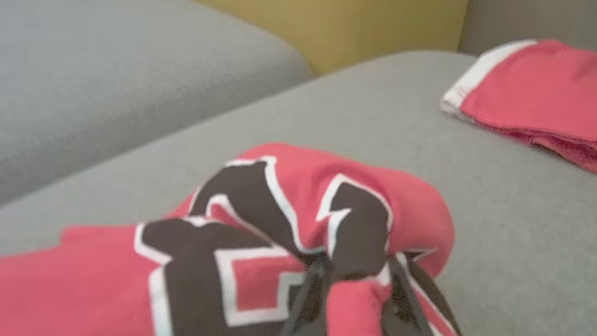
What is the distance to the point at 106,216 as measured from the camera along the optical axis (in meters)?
0.27

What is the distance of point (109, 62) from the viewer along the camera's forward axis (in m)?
0.55

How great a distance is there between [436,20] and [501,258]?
0.56m

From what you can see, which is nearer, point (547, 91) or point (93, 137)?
point (547, 91)

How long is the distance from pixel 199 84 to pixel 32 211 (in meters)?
0.28

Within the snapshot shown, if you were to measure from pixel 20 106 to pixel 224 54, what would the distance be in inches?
9.36

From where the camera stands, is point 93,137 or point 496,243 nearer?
point 496,243

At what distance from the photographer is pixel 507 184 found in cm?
27.7

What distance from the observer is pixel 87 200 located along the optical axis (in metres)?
0.29

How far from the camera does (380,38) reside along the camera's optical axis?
64.3 cm

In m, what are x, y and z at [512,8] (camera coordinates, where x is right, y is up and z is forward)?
(0.377, 0.282, 0.745)

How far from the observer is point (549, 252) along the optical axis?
22.1cm

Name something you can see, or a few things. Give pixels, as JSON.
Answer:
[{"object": "garment", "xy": [252, 294]}]

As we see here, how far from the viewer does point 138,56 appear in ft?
1.84

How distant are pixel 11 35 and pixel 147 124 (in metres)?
0.28

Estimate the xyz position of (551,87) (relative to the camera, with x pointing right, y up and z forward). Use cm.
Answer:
(20.5, 6.7, 33.2)

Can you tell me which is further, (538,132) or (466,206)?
(538,132)

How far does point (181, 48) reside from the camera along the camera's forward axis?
0.59 metres
